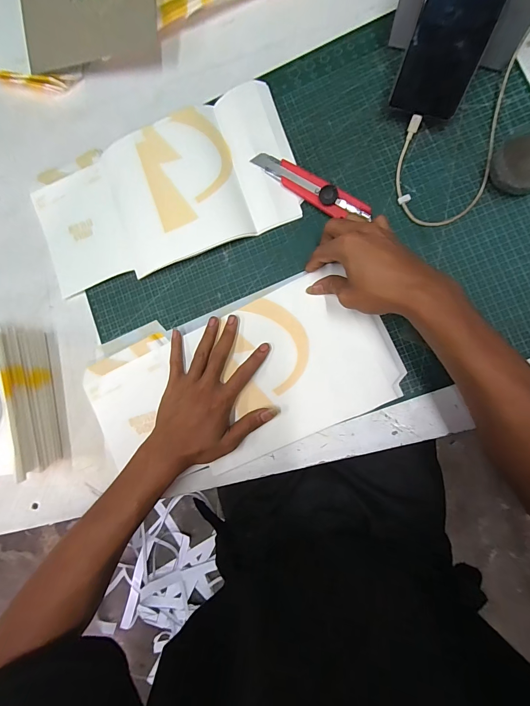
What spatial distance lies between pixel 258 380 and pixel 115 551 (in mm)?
235

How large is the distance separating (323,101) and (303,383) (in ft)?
1.17

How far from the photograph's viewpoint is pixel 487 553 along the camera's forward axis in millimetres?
939

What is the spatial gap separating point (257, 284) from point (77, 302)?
0.824ft

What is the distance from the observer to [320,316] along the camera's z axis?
0.38 metres

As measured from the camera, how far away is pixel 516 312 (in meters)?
0.36

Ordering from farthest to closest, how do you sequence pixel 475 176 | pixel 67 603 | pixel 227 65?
pixel 227 65 → pixel 475 176 → pixel 67 603

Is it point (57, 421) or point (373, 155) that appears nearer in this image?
point (373, 155)

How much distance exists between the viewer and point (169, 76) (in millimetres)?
445

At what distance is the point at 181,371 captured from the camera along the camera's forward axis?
15.51 inches

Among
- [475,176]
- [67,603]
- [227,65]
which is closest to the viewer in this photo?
[67,603]

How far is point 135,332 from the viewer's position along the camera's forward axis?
419 millimetres

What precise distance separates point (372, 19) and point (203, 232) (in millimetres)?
340

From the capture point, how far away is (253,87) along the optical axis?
400 millimetres

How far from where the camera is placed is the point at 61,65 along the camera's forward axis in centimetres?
45.8

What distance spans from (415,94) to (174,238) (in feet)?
1.06

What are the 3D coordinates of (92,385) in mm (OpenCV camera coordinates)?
(-225, 43, 415)

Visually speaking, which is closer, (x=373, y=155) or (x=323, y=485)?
(x=373, y=155)

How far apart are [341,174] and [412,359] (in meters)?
0.24

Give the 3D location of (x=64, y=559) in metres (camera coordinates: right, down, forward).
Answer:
(-0.204, 0.211, 0.326)

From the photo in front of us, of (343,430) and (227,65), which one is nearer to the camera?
(343,430)

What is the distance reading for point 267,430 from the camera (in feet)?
1.25

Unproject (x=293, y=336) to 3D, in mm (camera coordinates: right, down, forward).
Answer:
(34, -19, 382)
